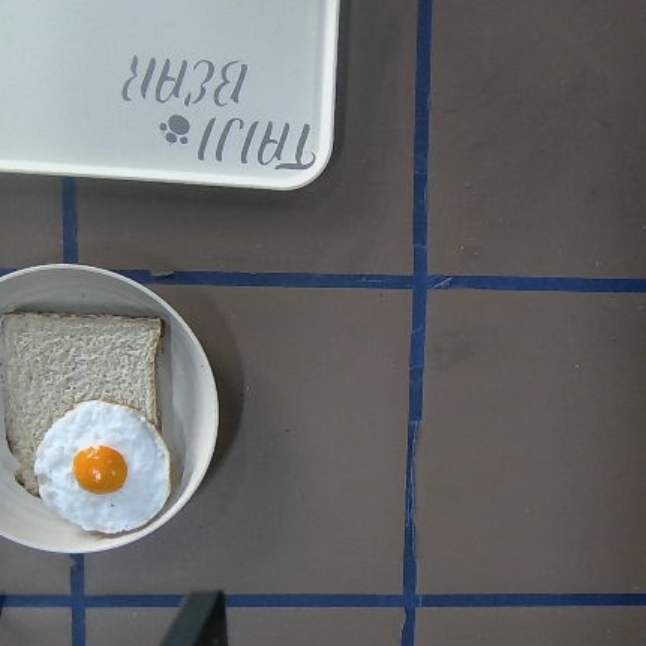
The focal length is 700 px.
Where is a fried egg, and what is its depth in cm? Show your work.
Location: (101, 466)
Opposite edges: (35, 466), (168, 466)
Apparent span = 168 - 35 = 133 px
Actual span ≈ 9.1 cm
Depth = focal length · actual span / apparent span = 700 · 9.1 / 133 = 47.9 cm
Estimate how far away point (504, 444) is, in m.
0.518
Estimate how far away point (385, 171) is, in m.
0.494
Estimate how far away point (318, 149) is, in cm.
48.7
